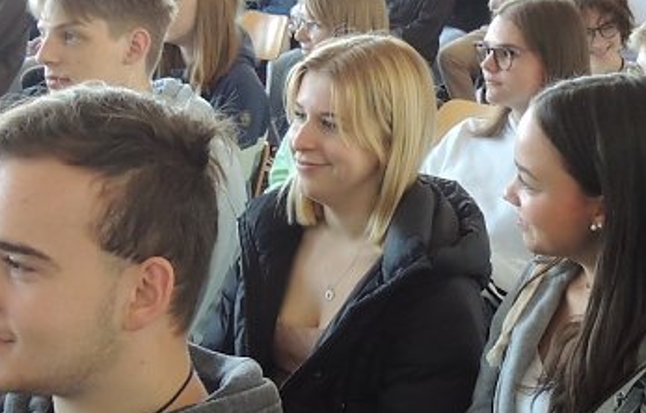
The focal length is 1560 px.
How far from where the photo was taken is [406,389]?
2.13 metres

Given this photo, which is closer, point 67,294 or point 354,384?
point 67,294

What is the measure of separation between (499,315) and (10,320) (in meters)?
0.93

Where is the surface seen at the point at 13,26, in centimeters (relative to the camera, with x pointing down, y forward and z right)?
(-67, 596, -116)

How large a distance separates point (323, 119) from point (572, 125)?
0.53m

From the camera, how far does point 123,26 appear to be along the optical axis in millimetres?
3148

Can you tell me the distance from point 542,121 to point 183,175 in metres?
0.68

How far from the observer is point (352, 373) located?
7.06 ft

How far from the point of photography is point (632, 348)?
1838 millimetres

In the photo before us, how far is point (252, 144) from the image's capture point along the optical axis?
4.03 meters

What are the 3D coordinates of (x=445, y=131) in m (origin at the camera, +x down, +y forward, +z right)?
(-0.20, 4.13, 0.33)

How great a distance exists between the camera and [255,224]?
2467 millimetres

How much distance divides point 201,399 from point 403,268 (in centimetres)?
78

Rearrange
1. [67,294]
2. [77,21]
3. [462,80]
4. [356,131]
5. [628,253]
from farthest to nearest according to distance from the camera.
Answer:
[462,80]
[77,21]
[356,131]
[628,253]
[67,294]

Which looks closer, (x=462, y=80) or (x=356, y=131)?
(x=356, y=131)

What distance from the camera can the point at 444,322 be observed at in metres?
2.13

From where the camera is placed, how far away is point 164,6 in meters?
3.23

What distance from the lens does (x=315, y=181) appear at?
235 centimetres

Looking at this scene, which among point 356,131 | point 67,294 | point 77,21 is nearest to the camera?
point 67,294

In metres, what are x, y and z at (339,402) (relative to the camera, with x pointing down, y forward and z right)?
(0.27, 2.17, 0.02)

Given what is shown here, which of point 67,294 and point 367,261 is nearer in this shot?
point 67,294

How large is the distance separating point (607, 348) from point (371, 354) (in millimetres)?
404

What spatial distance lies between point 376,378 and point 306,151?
380mm
